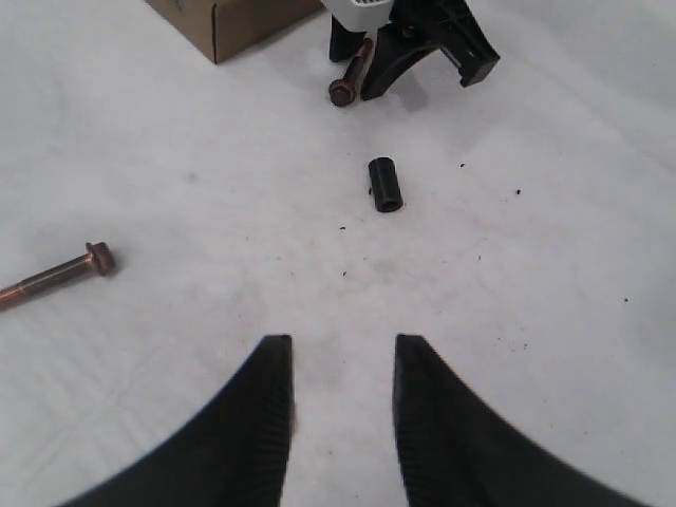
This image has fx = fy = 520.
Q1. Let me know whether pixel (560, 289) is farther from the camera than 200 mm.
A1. Yes.

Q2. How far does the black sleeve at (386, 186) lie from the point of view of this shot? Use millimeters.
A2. Roughly 338 mm from the viewpoint.

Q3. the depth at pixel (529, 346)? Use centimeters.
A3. Roughly 31.9 cm.

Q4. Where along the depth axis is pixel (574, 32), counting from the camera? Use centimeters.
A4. 47.2 cm.

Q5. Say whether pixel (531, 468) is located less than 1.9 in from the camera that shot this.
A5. No.

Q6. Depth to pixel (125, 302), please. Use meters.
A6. I'd estimate 0.287 m.

